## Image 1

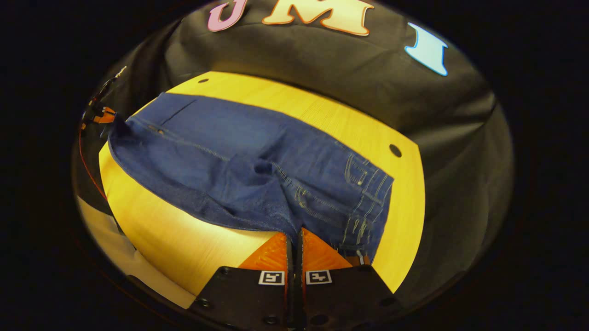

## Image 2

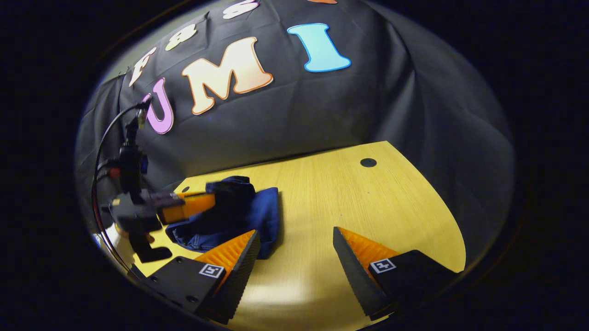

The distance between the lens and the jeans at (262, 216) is 35.8 cm.
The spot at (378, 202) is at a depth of 32.6 cm.
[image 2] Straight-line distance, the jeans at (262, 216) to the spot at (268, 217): 1.6 cm.
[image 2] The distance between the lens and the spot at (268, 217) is 35.9 cm.
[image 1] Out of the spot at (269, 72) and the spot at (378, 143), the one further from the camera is the spot at (269, 72).
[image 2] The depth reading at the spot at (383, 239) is 24.0 cm.
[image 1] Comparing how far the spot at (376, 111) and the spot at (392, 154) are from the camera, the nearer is the spot at (392, 154).
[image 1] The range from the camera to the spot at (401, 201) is 29.2 cm.
